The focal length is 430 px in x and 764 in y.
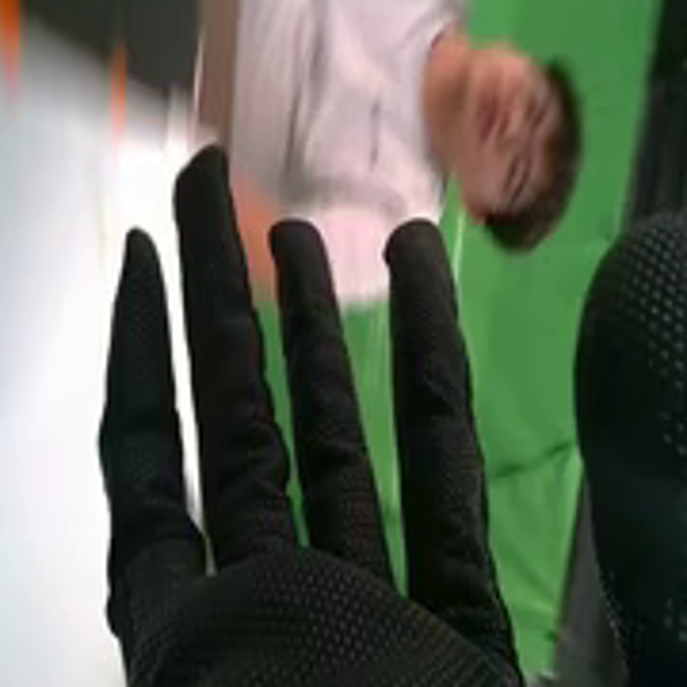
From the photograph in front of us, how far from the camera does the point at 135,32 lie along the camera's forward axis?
0.818ft

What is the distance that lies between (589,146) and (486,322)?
20.57 inches

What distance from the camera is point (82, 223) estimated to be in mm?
210

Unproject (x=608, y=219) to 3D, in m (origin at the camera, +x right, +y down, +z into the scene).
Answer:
(0.980, -0.259, 1.667)

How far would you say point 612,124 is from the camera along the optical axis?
1653mm

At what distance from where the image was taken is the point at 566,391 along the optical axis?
5.464 feet

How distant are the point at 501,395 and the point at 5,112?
1.664 meters

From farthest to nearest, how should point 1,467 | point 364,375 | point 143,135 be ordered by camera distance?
point 364,375
point 143,135
point 1,467

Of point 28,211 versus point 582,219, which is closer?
point 28,211

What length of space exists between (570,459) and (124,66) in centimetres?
175.4

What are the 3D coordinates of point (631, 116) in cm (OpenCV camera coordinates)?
(105.8, -47.1, 166.2)

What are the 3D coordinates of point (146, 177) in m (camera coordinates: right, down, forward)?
(-0.131, -0.062, 0.277)

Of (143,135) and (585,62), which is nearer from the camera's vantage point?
(143,135)

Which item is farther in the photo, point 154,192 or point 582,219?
point 582,219

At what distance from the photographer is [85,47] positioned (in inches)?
7.94

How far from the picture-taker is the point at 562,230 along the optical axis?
64.74 inches

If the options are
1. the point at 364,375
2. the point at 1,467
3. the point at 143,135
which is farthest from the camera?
the point at 364,375

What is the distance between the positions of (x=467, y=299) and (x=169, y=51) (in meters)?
1.441

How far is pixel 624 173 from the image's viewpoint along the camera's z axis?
5.474 feet

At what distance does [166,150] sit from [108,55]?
0.083 meters

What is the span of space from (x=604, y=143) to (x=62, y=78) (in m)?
1.856

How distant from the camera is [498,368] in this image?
164.3 cm

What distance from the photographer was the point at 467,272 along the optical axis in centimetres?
161.6
